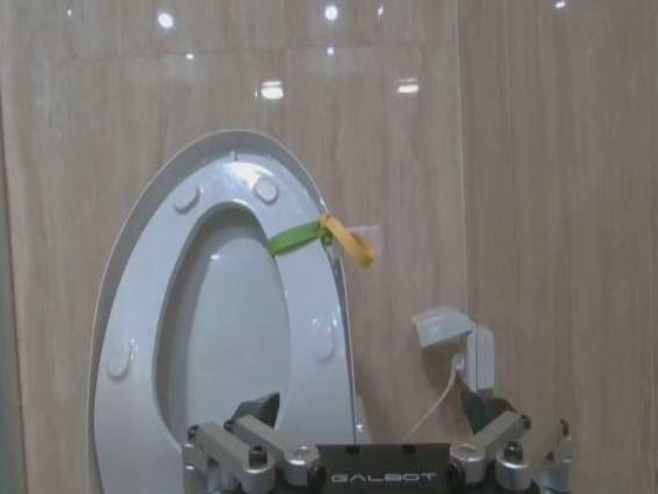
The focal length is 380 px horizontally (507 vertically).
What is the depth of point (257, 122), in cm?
89.1
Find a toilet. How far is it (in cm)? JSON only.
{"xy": [209, 323], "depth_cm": 62.5}
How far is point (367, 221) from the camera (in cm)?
90.8
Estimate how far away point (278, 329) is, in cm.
62.6
